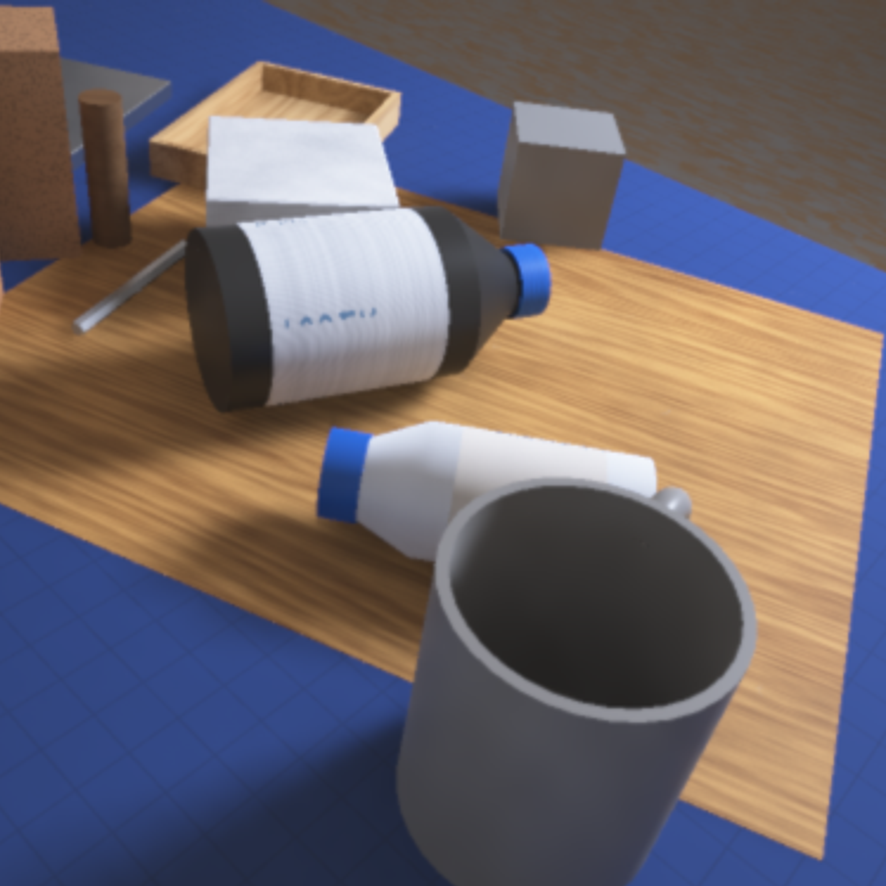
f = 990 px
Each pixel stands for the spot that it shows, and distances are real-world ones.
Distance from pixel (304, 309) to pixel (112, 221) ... 0.160 m
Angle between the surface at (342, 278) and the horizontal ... 40 deg
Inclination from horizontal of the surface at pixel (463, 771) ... 90 deg
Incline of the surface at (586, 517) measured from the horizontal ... 90 deg
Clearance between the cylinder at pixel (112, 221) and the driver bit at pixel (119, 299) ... 0.023 m
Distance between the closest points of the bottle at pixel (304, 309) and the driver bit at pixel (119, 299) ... 0.044 m
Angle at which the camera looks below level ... 39 deg
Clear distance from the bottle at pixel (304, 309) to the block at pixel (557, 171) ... 0.086 m
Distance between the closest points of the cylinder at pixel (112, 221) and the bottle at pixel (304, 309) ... 0.088 m
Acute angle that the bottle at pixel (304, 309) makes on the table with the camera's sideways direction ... 25 deg
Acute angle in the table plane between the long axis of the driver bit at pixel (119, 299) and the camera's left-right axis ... 69 deg
